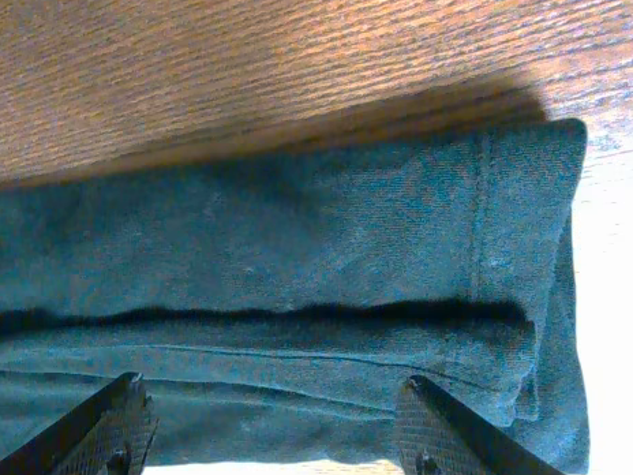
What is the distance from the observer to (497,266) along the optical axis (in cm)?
13.3

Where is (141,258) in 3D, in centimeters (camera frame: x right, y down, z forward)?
(-6.8, 0.8, 16.5)

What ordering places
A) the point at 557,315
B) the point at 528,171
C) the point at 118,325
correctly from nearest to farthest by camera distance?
the point at 528,171, the point at 557,315, the point at 118,325

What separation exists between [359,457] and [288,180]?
0.372 feet

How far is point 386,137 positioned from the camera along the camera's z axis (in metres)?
0.142

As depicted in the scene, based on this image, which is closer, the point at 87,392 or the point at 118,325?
the point at 118,325

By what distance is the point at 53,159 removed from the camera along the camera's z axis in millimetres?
167

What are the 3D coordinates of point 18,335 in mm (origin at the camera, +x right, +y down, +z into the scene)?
(-137, 45, 190)

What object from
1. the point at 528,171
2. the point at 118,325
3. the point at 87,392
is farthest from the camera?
the point at 87,392

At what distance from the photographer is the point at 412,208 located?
5.21 inches

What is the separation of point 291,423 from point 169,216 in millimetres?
97

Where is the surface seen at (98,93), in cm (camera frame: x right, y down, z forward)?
(-8.0, -5.3, 15.5)

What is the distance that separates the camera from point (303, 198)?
14.2 cm

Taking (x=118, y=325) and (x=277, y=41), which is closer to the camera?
(x=277, y=41)

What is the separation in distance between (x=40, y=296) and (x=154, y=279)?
6.4 cm

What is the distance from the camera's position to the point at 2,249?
183 millimetres

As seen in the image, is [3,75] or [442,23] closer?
[442,23]

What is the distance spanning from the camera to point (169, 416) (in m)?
0.192

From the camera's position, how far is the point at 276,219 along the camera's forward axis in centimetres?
14.7

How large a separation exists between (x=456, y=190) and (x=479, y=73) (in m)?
0.035

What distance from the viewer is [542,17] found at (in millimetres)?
125

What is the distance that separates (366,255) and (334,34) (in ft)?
0.224

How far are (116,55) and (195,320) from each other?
9.9 cm
